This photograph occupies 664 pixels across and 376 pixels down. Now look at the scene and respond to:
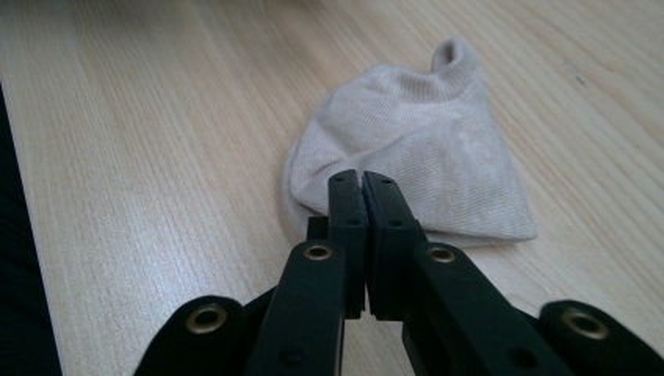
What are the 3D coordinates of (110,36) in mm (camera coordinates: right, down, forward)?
(-110, -75, 168)

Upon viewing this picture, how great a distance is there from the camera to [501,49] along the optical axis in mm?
178

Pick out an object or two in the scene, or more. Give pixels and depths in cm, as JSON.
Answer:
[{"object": "beige sock", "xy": [415, 148], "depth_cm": 11.2}]

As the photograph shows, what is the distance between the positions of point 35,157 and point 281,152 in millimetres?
99

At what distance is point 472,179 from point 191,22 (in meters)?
0.158

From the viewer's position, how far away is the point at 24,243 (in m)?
0.121

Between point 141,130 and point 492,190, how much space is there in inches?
5.51

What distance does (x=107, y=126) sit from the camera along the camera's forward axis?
145mm

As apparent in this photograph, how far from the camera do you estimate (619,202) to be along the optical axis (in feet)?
0.460

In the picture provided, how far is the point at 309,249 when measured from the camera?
2.82 inches

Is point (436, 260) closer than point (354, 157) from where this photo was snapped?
Yes

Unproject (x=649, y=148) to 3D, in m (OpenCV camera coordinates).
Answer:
(0.144, -0.018, 0.154)

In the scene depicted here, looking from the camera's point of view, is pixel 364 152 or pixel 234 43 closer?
pixel 364 152

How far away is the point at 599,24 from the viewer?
192mm

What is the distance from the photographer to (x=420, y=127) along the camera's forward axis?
0.404ft

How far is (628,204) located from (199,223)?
173 mm

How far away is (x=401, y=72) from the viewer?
0.137 metres

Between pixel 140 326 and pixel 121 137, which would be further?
pixel 121 137
